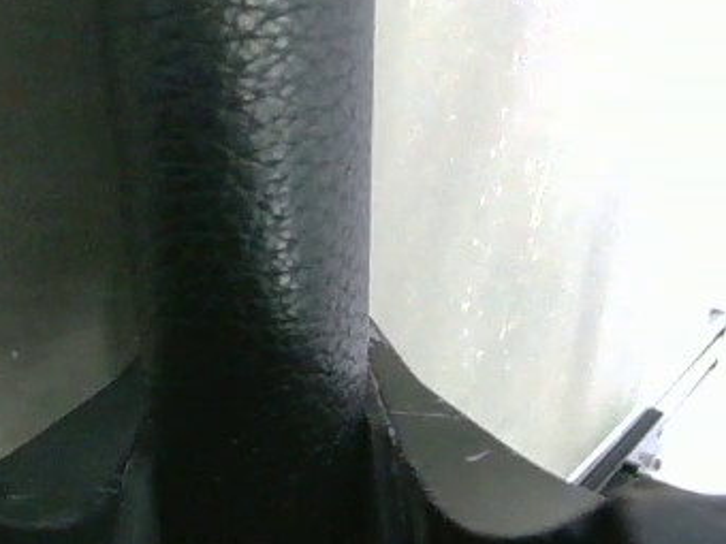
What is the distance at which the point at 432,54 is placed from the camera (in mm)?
229

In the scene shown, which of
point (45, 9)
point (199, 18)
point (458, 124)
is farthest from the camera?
point (458, 124)

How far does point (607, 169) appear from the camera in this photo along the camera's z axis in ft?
1.290

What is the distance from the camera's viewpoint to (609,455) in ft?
1.732

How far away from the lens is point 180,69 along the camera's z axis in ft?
0.258

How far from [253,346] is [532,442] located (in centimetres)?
33.7

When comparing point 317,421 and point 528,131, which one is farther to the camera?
point 528,131

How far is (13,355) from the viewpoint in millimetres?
137

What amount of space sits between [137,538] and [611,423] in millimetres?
488

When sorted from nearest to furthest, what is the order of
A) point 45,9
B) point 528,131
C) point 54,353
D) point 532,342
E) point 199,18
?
point 199,18 → point 45,9 → point 54,353 → point 528,131 → point 532,342

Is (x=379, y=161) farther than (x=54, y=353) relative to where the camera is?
Yes

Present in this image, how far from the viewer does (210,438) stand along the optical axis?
0.303ft

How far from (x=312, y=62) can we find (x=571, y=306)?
0.334 m

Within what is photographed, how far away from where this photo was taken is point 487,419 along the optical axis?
345mm

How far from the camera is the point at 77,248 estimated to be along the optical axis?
14.2cm

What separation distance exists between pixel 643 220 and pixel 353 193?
407 millimetres

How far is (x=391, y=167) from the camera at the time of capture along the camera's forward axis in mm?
227

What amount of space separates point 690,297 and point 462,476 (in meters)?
0.607

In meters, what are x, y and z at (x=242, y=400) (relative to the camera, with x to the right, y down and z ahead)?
(-0.013, 0.014, 0.091)

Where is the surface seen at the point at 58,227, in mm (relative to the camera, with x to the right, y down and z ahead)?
(-52, -8, 137)

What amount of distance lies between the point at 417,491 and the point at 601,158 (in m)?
0.325

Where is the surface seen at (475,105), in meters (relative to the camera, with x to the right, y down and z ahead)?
(0.034, -0.051, 0.260)
